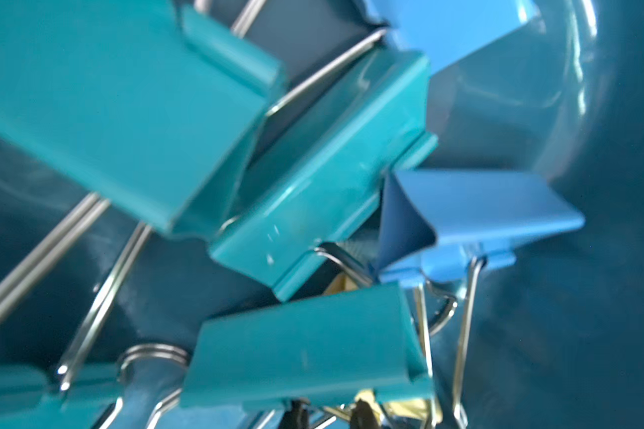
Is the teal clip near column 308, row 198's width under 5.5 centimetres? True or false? True
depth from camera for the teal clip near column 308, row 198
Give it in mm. 65 millimetres
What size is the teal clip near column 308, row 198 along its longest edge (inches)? 2.1 inches
